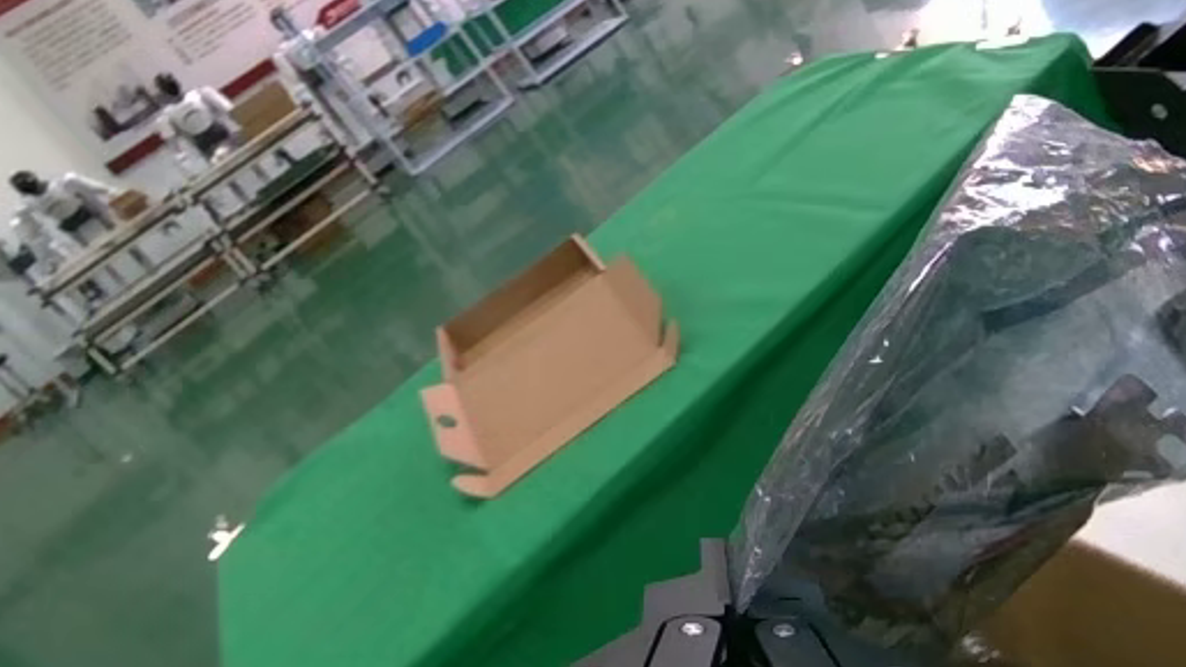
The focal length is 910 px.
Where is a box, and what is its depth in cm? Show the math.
Pixel: (573, 335)
Endpoints: (435, 435), (646, 281)
Size in pixels = √((646 - 435)² + (435 - 281)²) = 261 px
Actual size ≈ 29.5 cm
Distance = focal length × actual size / size in pixels = 910 × 29.5 / 261 = 102.9 cm
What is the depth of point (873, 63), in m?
1.385
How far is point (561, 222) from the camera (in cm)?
421.7
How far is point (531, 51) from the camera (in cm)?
733.0
